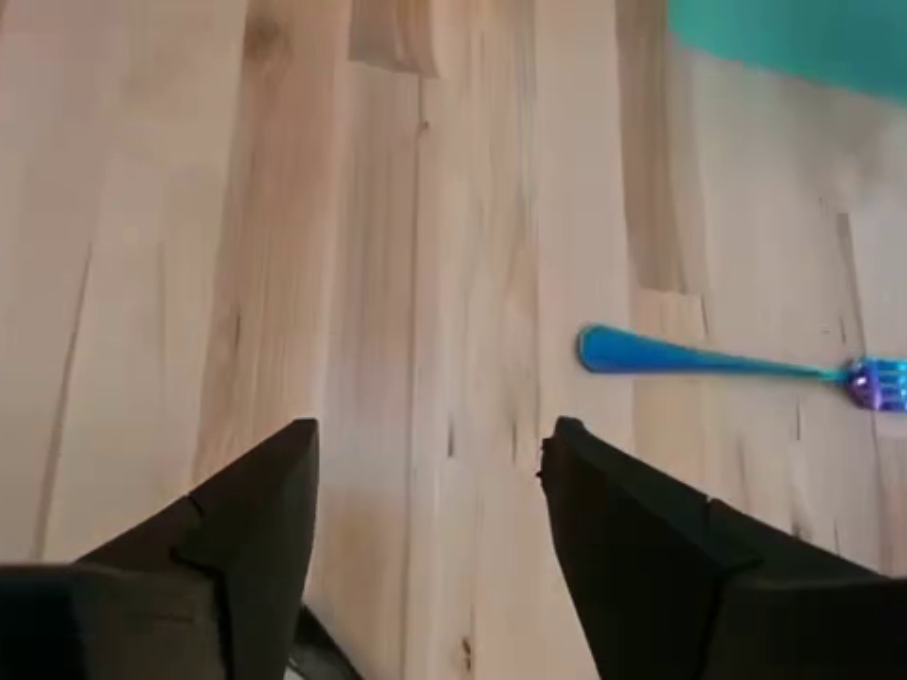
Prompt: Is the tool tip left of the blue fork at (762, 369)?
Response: yes

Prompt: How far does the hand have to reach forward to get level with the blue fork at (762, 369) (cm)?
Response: 16

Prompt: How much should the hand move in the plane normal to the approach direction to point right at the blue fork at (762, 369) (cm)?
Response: right: 16, down: 5

